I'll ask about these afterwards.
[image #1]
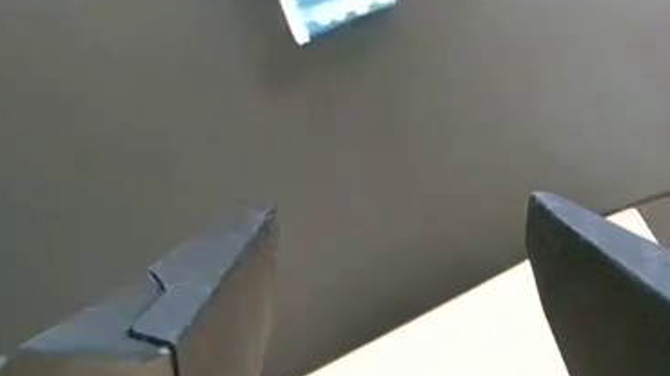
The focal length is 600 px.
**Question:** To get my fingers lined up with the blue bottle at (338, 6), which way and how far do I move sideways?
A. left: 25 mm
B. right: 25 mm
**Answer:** A.

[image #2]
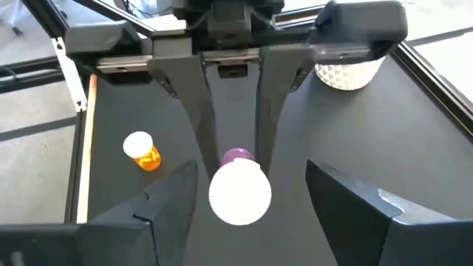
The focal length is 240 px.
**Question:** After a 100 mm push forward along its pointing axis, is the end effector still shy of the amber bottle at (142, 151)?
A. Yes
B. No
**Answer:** A.

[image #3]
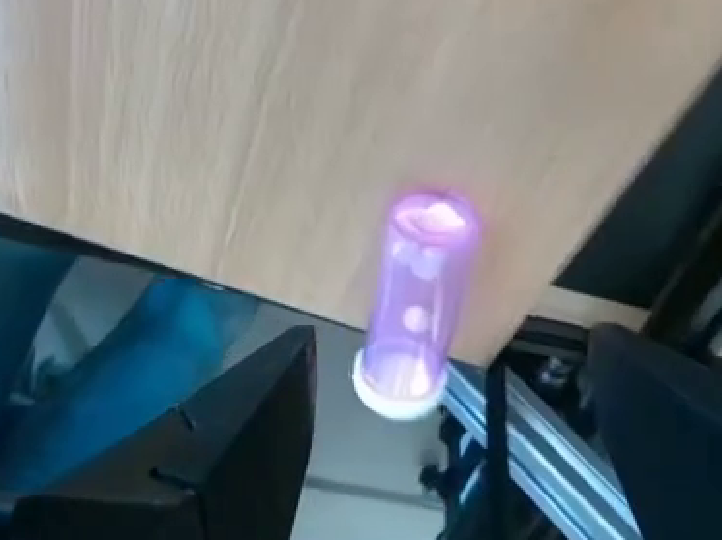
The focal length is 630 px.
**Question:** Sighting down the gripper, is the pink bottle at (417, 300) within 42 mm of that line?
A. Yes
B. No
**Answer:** A.

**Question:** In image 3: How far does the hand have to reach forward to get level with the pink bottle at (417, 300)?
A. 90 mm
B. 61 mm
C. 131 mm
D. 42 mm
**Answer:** B.

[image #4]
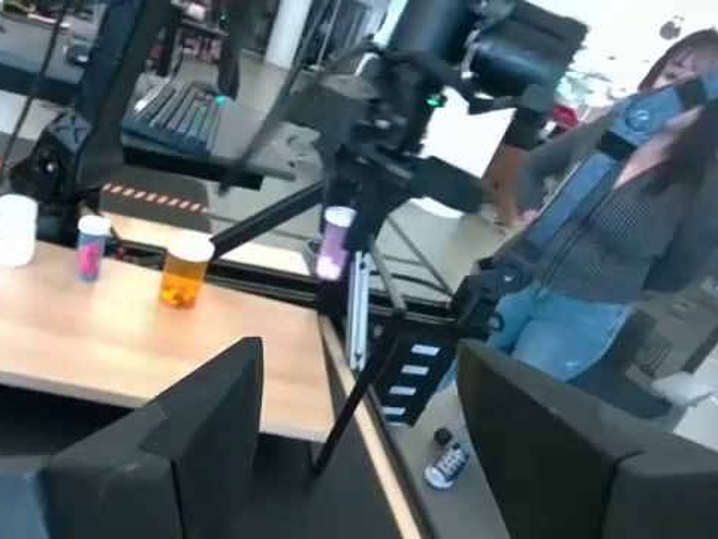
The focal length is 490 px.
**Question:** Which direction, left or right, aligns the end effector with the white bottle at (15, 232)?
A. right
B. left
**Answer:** B.

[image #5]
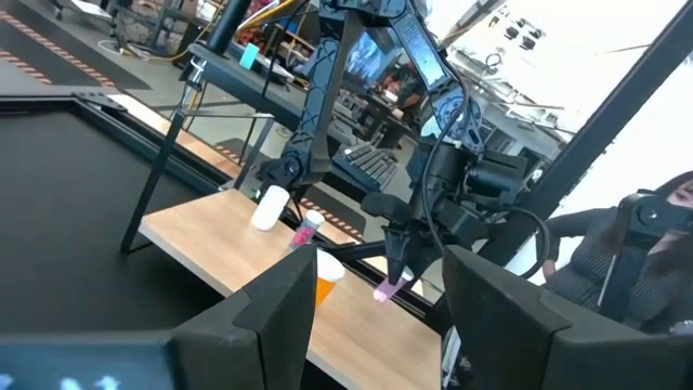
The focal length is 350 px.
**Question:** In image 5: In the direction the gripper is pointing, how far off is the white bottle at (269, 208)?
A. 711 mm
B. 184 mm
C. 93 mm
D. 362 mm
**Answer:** D.

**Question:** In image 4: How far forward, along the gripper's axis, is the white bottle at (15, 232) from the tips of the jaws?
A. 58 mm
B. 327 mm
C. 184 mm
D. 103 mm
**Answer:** B.

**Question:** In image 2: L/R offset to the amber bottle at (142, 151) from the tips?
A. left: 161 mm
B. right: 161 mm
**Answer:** A.

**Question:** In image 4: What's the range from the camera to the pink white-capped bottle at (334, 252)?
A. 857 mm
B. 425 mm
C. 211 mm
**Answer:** B.

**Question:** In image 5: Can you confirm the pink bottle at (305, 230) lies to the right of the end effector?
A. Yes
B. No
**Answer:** B.

